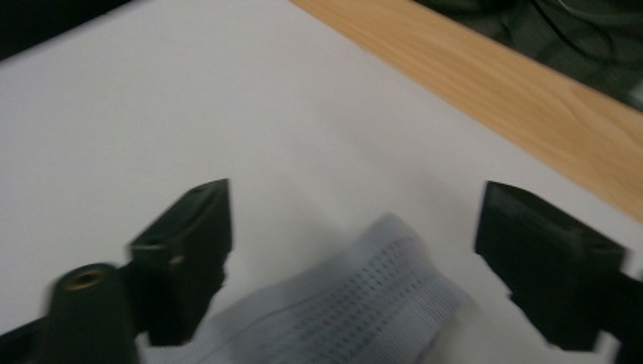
How far does the camera sit from pixel column 244, row 178? A rough figure will do. Say it as you would aloud.
Answer: Nineteen centimetres
Where along the depth axis is pixel column 634, row 200, counting from the camera? A rough figure will do. Say it as you would aloud.
Answer: Eighteen centimetres
Pixel column 516, row 116 is it farther from camera than pixel column 85, row 261? True or false?
Answer: True
How far from the camera would you say pixel column 102, row 166 is? A rough figure will do. Say it as you would aloud.
Answer: Twenty centimetres
How far off is pixel column 119, row 120 from whoever took this picture? A rough figure will do. Say it as you would aloud.
Answer: Twenty-two centimetres
